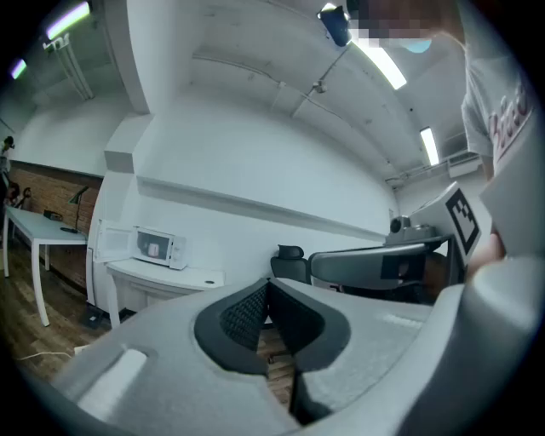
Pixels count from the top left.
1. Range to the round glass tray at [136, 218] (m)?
I can't see the round glass tray here.
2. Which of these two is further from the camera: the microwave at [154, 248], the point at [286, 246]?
the point at [286, 246]
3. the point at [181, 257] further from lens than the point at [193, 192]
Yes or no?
no
